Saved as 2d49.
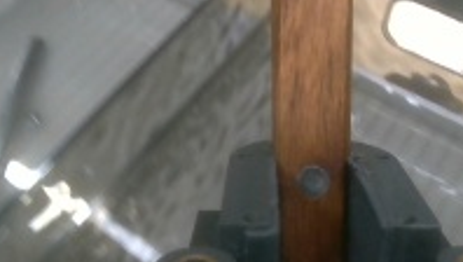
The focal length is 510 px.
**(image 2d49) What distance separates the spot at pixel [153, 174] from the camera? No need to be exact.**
~19 cm

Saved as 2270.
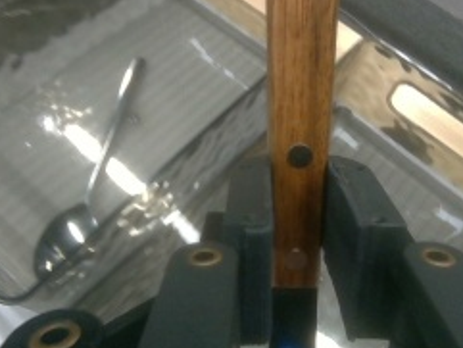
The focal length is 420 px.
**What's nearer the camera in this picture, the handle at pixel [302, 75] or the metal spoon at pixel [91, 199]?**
the handle

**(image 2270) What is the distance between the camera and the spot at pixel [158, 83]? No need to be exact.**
~34 cm

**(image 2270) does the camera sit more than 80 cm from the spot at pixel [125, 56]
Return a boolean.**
false

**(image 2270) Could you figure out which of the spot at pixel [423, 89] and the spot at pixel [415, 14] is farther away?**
the spot at pixel [415, 14]

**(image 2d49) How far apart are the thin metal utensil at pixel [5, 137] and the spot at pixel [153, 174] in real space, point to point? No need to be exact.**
~12 cm

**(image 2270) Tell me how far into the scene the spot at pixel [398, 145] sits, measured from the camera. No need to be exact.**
~32 cm

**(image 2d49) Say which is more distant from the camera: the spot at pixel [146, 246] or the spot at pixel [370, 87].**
the spot at pixel [370, 87]

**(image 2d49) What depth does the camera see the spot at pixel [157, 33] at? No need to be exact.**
~31 cm

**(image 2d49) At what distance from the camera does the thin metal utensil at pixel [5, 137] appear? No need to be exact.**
~27 cm

